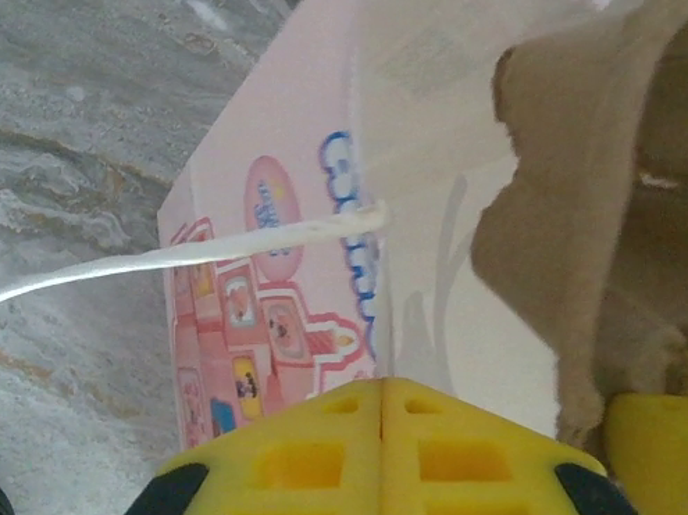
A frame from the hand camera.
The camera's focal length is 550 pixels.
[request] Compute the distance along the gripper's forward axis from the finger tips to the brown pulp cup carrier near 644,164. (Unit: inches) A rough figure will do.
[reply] 3 in in the pointing direction.
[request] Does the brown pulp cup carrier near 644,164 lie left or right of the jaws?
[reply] Pretty sure it's right.
